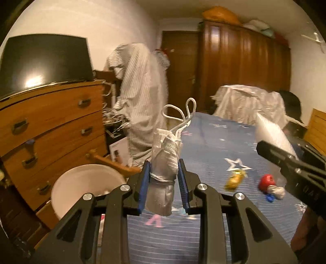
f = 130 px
I want the one farther from the camera, the bed at (214, 146) or the rolled white paper bag at (164, 160).
(A) the bed
(B) the rolled white paper bag
A
So which is further, the white bucket at (81, 183) or point (74, 120)?
(A) point (74, 120)
(B) the white bucket at (81, 183)
A
What's the depth to point (66, 131)?
(A) 52.8cm
(B) 36.5cm
A
If you measured straight from the bed at (214, 146) to the rolled white paper bag at (164, 160) with a ruler, what would you get?
(A) 60.9cm
(B) 27.8cm
(C) 41.1cm
(D) 18.7cm
A
Depth estimate for point (142, 66), please.
(A) 321.1cm
(B) 197.8cm
(C) 121.9cm
(D) 75.1cm
C
